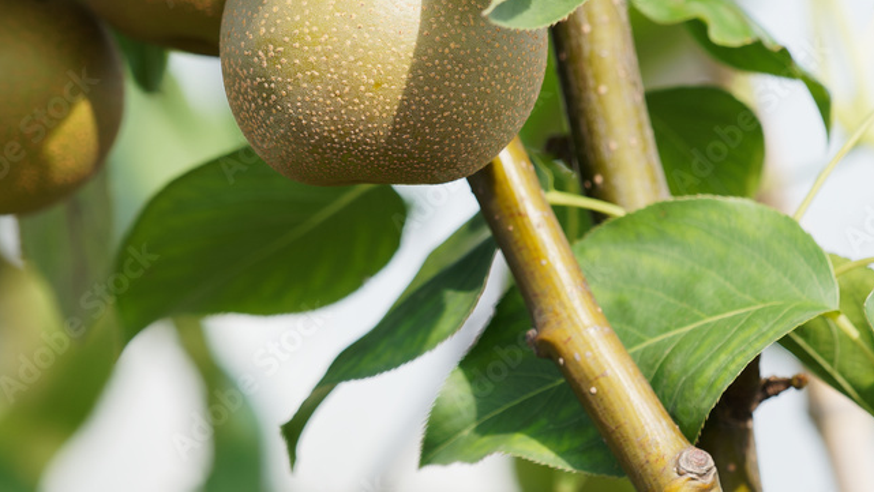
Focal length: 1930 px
<question>distance from camera to the ripe brown pear @ x=377, y=45 in inches? Leave out the unit.</question>
<answer>19.1</answer>
<question>Could you estimate how far the green leaf @ x=659, y=316 is from the camera in inches? Leave out the unit.</question>
<answer>22.1</answer>
<question>what is distance of point x=265, y=213 to the camera
In inches, please. Leave out the unit.</question>
<answer>27.2</answer>
<question>does point x=724, y=130 sit closer to the lens than point x=274, y=120 does</question>
<answer>No</answer>
<question>distance from camera to point x=648, y=239 in inches? Leave out the unit.</question>
<answer>22.5</answer>
<question>If I drew a straight line from the ripe brown pear @ x=377, y=45 to point x=648, y=239, how long would it be in inches? Leave out the unit.</question>
<answer>5.3</answer>
